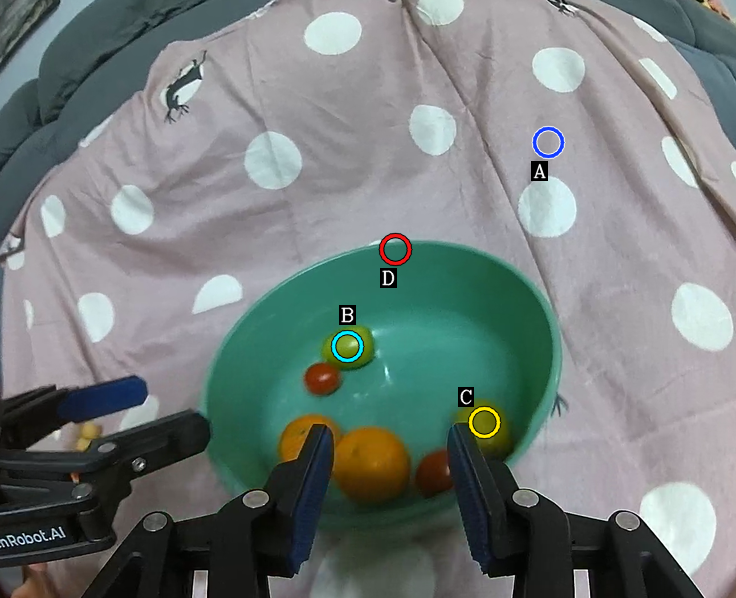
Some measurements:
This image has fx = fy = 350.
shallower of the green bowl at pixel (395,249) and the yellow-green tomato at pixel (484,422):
The yellow-green tomato
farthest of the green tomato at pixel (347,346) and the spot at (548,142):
The spot at (548,142)
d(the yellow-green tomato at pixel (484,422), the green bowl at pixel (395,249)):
14 cm
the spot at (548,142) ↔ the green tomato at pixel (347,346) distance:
31 cm
